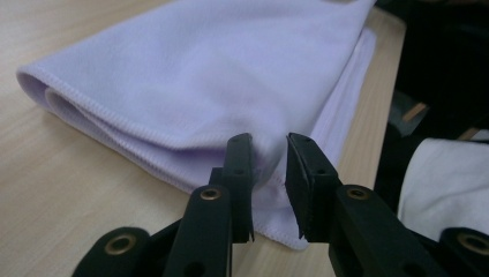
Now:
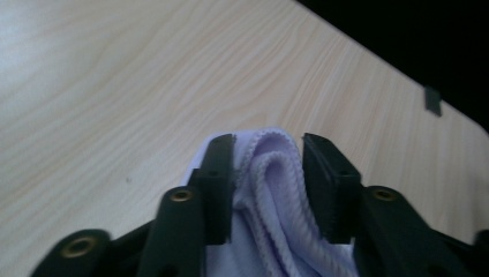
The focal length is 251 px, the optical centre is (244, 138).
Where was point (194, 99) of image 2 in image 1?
out of view
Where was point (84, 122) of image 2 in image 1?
out of view
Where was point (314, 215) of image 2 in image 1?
on the gripper
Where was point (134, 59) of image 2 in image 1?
out of view
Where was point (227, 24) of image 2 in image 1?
out of view
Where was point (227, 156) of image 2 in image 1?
on the gripper
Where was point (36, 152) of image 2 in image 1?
out of view
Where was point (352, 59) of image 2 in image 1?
out of view
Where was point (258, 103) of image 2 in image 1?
out of view
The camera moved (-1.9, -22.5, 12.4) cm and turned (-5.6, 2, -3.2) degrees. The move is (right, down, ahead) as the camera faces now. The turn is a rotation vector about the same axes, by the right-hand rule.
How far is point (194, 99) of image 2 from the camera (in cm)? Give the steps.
In image 1: out of view, so can't triangulate
Estimated depth ≈ 19.6 cm
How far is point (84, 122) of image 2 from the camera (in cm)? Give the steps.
In image 1: out of view, so can't triangulate
Estimated depth ≈ 16.0 cm
